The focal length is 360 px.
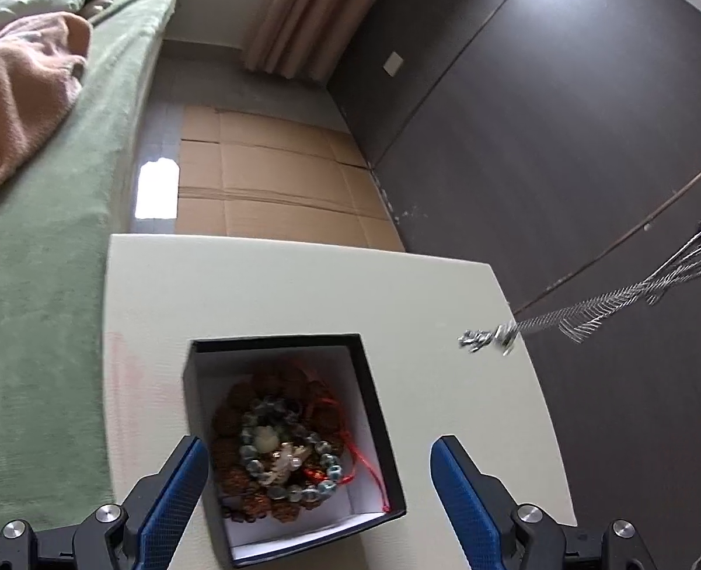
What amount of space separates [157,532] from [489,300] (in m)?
0.427

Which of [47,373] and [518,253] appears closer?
[47,373]

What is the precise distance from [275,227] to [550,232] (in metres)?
0.690

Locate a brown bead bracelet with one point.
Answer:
[244,399]

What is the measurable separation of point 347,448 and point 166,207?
2.708 feet

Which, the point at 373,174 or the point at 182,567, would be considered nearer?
the point at 182,567

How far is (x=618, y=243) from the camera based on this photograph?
58.7 centimetres

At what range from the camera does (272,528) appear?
17.8cm

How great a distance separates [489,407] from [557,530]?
294 millimetres

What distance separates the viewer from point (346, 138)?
1409 mm

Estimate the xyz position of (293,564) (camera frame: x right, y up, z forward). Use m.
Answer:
(-0.033, -0.172, 0.172)

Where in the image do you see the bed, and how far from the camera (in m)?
(40, 264), 0.193 m

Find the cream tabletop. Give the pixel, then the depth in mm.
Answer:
[290, 283], 294 mm

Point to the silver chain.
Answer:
[576, 318]

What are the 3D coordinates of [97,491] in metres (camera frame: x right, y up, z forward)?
(-0.146, -0.114, 0.143)

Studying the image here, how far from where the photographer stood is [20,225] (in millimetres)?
196

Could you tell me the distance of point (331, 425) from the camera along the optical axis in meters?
0.211

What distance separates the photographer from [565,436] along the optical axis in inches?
25.28

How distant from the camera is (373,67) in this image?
1.308m

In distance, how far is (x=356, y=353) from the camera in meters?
0.220

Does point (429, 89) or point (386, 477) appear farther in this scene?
point (429, 89)

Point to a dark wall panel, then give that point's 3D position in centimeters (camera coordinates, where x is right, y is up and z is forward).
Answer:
(576, 113), at (52.6, 42.1, 64.6)

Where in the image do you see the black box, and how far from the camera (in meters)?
(375, 405), 0.207 meters
